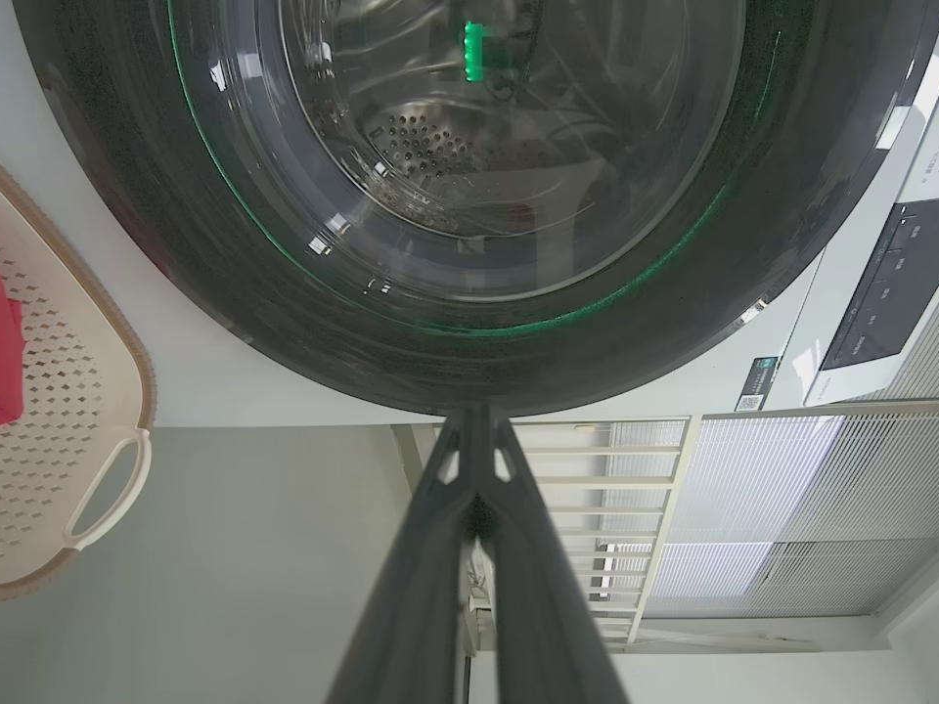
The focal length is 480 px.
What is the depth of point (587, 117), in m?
0.33
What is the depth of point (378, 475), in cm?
157.7
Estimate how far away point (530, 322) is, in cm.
37.8
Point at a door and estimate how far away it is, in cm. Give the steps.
Pixel: (172, 243)
Opposite edges: (110, 208), (853, 208)
Span in the image = 853 - 110 = 743 px
Physical span ≈ 47.7 cm
Distance from the camera = focal length · physical span / span in the image = 480 · 47.7 / 743 = 30.8 cm
